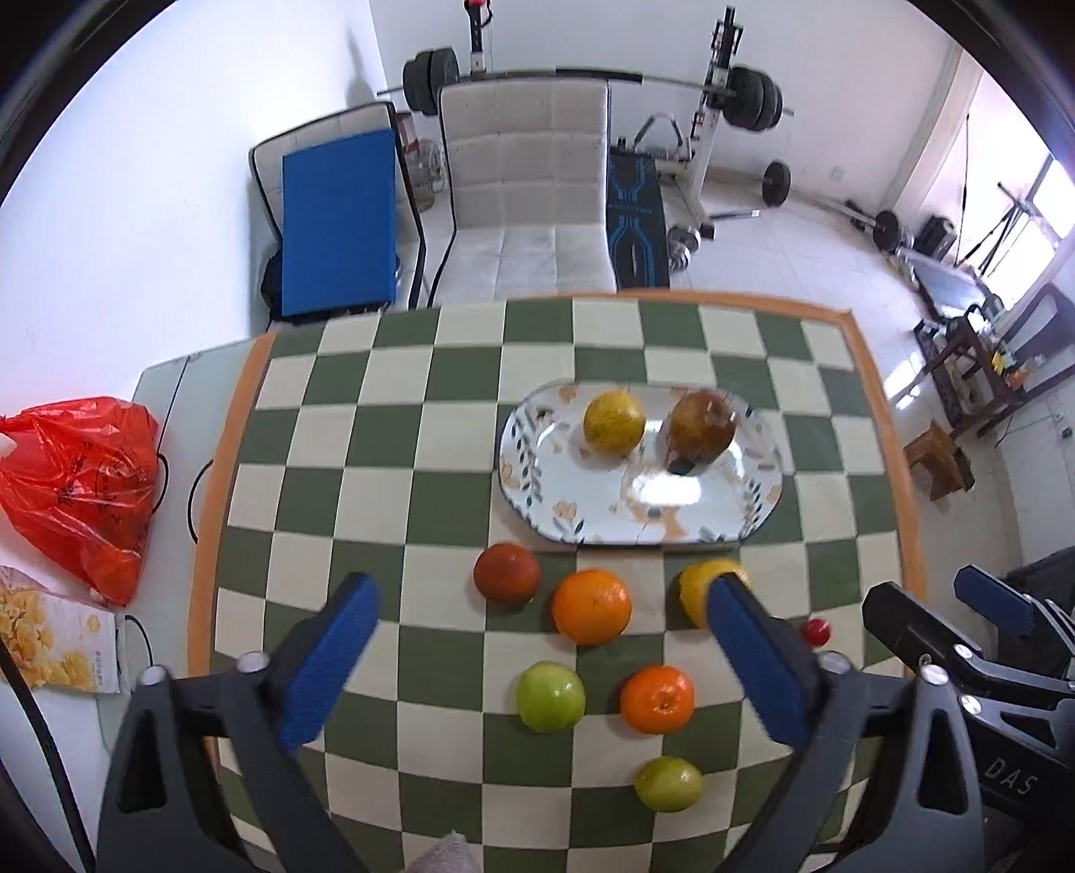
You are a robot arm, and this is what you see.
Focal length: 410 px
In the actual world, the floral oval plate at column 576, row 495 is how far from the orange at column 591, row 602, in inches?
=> 4.1 inches
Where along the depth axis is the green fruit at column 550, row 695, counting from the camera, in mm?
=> 269 millimetres
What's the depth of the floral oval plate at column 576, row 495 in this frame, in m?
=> 0.368 metres
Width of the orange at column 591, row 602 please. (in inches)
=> 2.4 inches
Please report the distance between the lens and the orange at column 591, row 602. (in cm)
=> 29.4 centimetres
